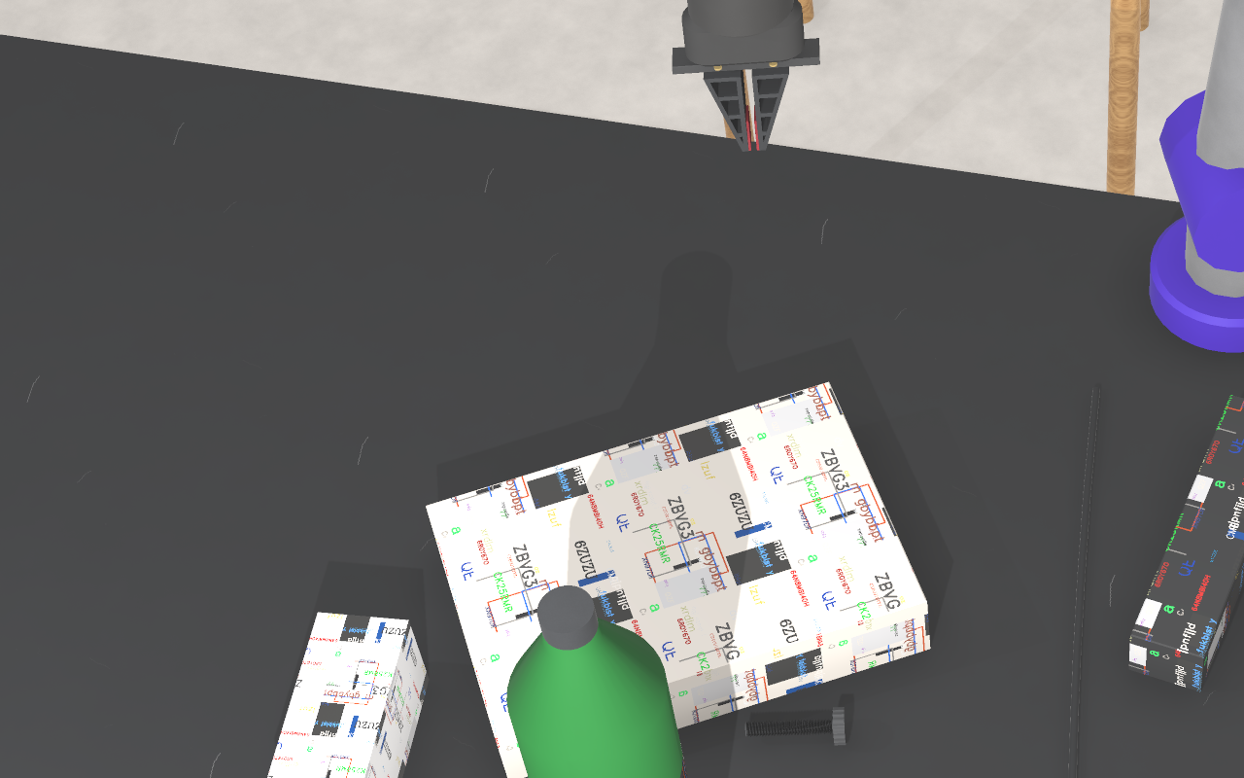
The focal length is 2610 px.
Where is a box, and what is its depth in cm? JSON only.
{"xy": [695, 559], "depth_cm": 167.9}
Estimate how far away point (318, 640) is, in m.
1.66
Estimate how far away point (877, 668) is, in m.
1.68
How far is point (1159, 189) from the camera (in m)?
2.78
